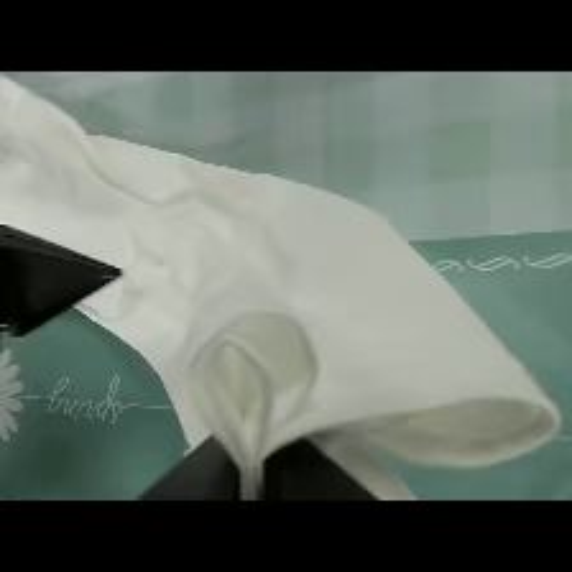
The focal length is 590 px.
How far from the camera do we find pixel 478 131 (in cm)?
39.7

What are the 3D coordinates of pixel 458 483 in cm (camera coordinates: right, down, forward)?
(14.5, 11.4, 40.5)

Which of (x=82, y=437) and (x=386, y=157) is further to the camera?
(x=82, y=437)

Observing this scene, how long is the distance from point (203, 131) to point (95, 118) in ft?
0.402

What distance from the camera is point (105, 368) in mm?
557

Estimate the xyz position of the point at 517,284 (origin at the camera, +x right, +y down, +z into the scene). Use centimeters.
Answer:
(17.8, -2.3, 38.8)

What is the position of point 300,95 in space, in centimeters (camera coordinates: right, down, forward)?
(4.0, -17.4, 45.7)

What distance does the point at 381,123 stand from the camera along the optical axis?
1.407 ft

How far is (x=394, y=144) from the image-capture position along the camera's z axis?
42.5cm

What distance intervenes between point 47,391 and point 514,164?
46.7 centimetres

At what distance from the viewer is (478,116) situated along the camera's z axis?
396 mm

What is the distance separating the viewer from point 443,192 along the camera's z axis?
1.346 feet

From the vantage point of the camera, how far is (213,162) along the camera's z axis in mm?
496

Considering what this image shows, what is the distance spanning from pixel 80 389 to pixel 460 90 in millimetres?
419

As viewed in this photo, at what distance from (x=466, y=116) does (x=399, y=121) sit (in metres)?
0.045

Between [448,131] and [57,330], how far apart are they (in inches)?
15.81

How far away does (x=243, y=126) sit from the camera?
1.579 ft

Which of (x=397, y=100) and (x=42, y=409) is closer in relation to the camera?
(x=397, y=100)

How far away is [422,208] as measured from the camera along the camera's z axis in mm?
418

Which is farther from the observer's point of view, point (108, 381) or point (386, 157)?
point (108, 381)
